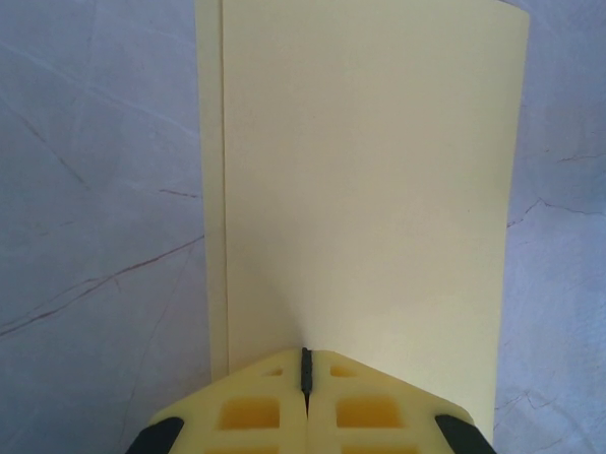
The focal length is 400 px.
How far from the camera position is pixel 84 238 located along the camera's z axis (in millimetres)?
63

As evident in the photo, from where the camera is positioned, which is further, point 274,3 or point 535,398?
point 535,398

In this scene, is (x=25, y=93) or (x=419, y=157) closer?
(x=25, y=93)

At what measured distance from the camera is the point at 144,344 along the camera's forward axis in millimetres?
72

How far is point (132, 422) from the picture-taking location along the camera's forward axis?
0.243 ft

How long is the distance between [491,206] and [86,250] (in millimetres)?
114

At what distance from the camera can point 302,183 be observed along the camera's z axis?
8.5 cm

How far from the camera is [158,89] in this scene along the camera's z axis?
2.56 inches

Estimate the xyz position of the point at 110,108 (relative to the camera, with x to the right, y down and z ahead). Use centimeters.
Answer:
(-3.0, -1.9, 6.2)

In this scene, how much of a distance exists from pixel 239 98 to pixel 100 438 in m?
0.066

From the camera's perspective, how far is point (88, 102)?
0.060m

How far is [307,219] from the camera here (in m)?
0.087

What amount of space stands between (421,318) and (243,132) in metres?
0.077

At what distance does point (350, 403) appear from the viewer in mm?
70

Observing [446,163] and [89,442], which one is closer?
[89,442]

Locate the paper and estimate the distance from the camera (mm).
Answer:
[360, 181], 93 mm

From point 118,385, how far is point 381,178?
0.071 metres

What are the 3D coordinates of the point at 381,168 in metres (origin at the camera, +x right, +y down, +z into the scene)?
(0.019, -0.014, 0.096)
